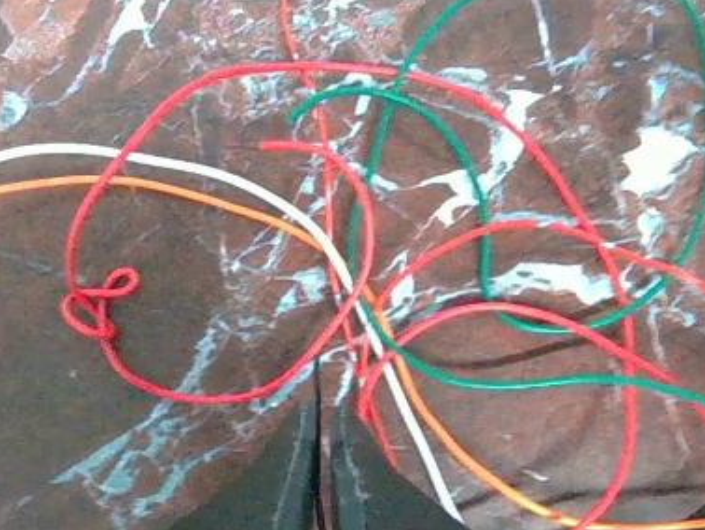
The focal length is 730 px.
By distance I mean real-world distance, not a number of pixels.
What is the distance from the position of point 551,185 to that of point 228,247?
8.4 cm

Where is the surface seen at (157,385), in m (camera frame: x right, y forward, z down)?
(-0.047, 0.174, 0.029)

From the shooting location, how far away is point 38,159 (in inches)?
7.11

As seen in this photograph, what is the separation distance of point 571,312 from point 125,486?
118 millimetres

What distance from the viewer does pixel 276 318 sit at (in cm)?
18.0

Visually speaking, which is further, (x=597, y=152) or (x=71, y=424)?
(x=597, y=152)

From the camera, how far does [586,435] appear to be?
0.182m

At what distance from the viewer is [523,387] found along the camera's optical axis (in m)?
0.178

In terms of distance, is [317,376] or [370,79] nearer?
[317,376]

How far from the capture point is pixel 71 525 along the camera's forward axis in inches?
6.57

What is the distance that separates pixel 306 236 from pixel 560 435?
0.264ft

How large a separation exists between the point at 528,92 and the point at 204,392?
0.371ft

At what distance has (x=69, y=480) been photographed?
169 millimetres

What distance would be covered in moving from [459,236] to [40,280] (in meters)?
0.105

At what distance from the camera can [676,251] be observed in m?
0.192

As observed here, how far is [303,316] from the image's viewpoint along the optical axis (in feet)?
0.591

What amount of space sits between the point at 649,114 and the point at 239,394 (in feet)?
0.422

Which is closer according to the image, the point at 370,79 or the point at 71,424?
the point at 71,424

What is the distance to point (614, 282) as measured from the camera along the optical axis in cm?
18.8

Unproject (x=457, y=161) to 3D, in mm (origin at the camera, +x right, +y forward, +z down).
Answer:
(27, 190, -26)

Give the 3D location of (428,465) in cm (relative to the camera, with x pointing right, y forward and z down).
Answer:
(1.8, 17.7, 4.9)
